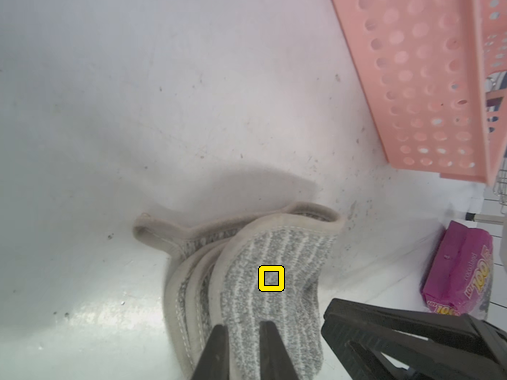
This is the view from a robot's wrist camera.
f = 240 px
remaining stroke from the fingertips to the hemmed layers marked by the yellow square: 52 millimetres
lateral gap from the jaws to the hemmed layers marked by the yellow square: right: 27 millimetres
